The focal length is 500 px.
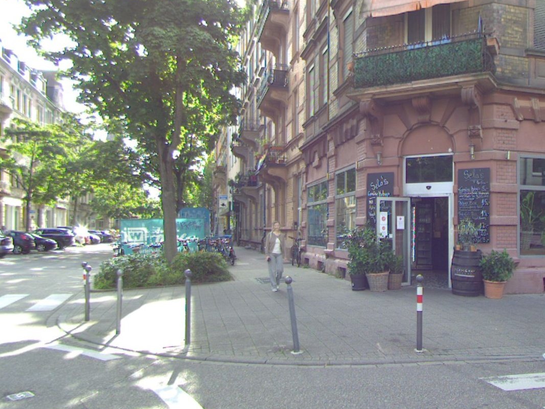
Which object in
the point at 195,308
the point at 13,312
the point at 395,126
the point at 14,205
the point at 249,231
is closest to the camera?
the point at 195,308

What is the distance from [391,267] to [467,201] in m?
2.28

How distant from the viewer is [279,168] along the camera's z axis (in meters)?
23.6

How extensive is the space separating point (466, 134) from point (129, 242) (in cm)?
1546

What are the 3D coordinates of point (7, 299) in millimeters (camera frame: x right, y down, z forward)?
(-5877, 2057, 12159)

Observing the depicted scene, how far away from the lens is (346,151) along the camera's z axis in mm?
14094

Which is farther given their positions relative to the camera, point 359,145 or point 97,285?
point 97,285

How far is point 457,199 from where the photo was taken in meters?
11.0

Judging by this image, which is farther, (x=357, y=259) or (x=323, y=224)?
(x=323, y=224)

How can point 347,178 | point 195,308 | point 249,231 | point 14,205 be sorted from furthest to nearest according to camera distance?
point 14,205, point 249,231, point 347,178, point 195,308

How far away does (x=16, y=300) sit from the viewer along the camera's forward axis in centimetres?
1213

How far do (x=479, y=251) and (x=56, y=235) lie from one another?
38.9 meters

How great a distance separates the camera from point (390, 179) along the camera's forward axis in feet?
39.6

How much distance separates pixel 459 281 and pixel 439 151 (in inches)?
122

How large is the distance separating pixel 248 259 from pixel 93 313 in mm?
12186

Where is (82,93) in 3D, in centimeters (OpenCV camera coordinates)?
(-569, -323, 1641)

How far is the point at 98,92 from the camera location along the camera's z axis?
594 inches

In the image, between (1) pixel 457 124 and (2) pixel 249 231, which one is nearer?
(1) pixel 457 124

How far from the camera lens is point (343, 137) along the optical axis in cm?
1424

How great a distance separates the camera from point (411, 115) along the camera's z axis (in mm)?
11858

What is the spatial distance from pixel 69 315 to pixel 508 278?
902 centimetres

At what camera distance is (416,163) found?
1647 centimetres

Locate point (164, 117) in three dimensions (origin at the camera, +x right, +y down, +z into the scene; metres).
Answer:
(-3.08, -2.43, 15.45)
